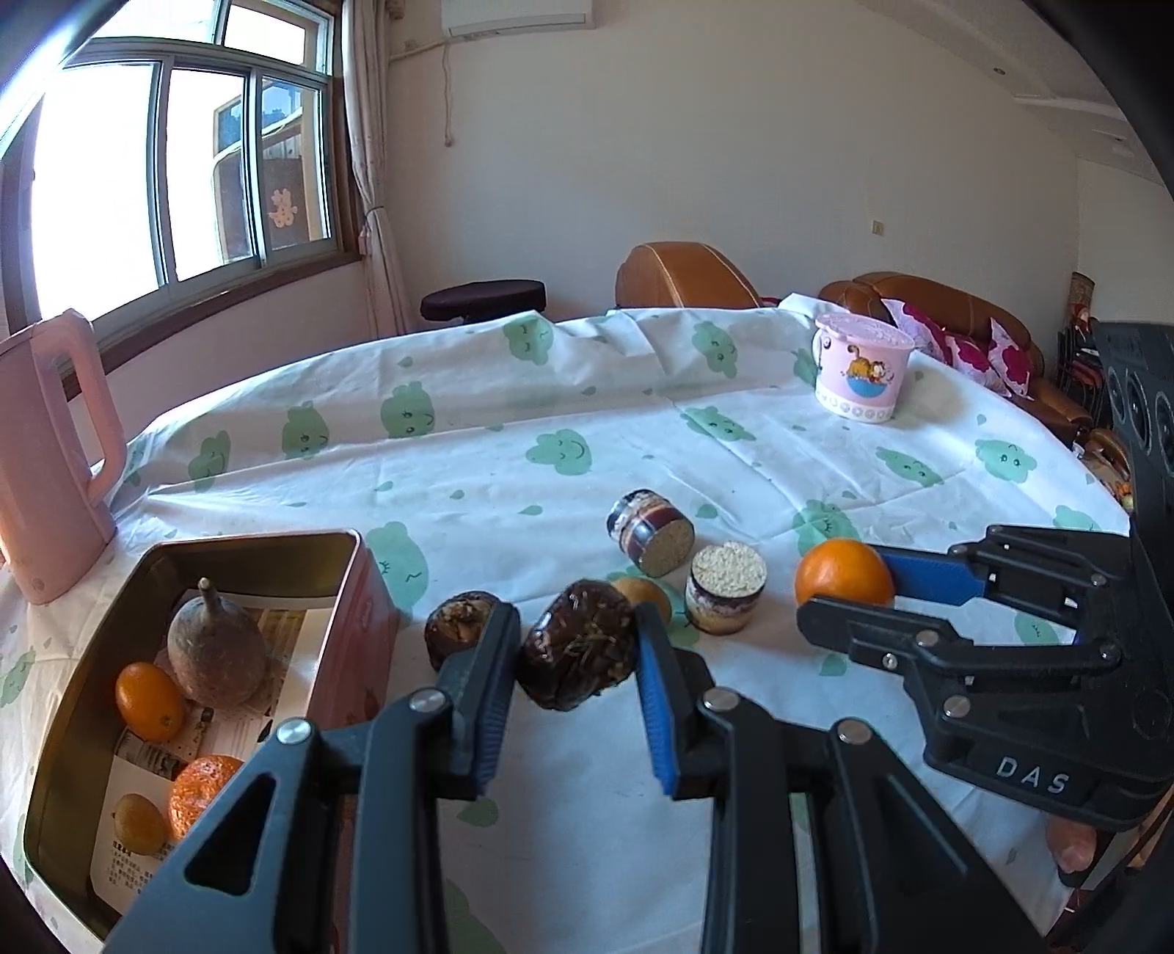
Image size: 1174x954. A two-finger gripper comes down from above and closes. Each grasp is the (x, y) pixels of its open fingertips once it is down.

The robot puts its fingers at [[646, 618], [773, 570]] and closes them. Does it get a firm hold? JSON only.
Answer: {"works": true}

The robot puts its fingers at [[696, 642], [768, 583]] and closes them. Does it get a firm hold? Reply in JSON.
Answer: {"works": true}

